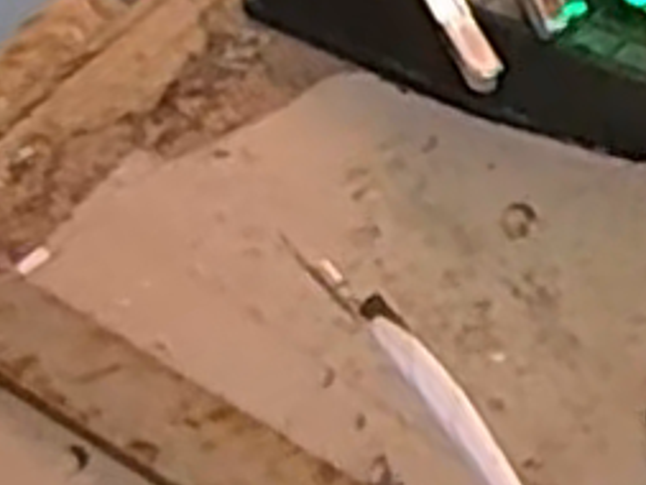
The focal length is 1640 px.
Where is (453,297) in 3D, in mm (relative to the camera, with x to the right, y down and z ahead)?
(68, 29, 868)

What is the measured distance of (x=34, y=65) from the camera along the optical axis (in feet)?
3.257

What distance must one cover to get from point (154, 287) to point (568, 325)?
0.222 metres

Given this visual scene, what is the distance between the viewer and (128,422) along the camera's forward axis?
821mm

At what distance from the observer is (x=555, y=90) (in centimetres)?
92.9

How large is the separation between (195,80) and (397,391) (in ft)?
0.889

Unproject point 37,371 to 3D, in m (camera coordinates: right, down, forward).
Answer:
(-0.138, 0.063, 0.845)

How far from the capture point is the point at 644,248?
0.863 meters

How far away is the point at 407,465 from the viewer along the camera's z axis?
31.79 inches

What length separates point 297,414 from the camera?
33.10 inches

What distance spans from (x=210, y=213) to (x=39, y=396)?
0.477 feet

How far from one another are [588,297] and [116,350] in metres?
0.242

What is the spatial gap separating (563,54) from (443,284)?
0.502ft

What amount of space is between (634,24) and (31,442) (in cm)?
39.8

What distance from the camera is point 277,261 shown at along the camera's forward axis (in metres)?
0.899

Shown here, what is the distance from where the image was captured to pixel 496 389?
833mm

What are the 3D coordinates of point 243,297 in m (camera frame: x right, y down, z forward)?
(-0.041, 0.029, 0.890)

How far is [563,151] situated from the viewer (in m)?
0.929
